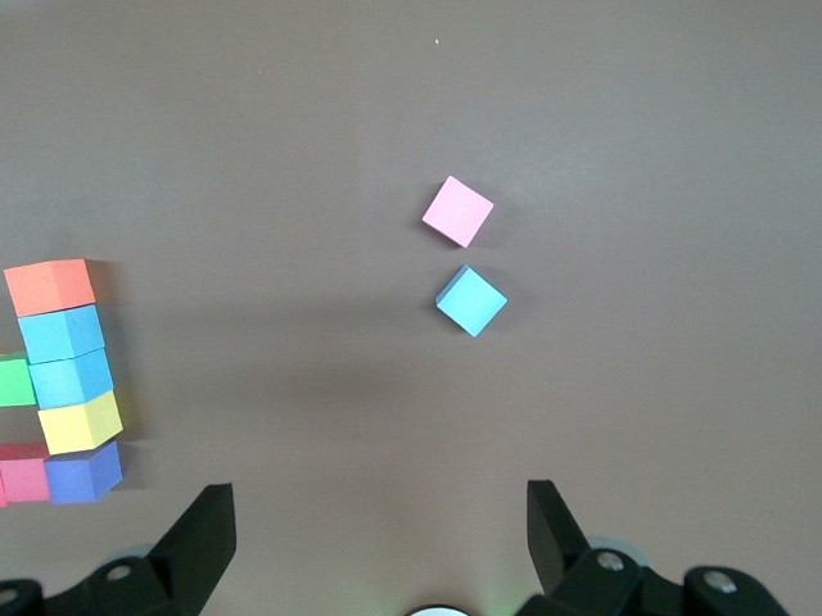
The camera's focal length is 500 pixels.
Prompt: Toward the pink block seen at x=457, y=212, how far does the yellow block seen at x=81, y=426 need to go in each camera direction: left/right, up/down, forward/back? I need it in centimetres.
Response: 47.3 to the right; 26.1 up; 5.0 back

Prompt: Keeping the orange block seen at x=53, y=285 where it is, which way must the pink block seen at x=457, y=212 be moved to reach it, right or left?
Response: left

Prompt: If the robot picked up the pink block seen at x=457, y=212, would it need to carry it left or right to reach the light blue block seen at x=78, y=379?
Response: left

Prompt: Picture-wise, is the orange block seen at x=53, y=285 up or down from the yellow block seen at x=81, y=426?
Response: up

Prompt: With the orange block seen at x=53, y=285 as the fixed target, is the light blue block seen at x=78, y=379 moved down or up in the image?
Response: up

Prompt: Does the light blue block seen at x=78, y=379 measure wider than 10 cm?
Response: no

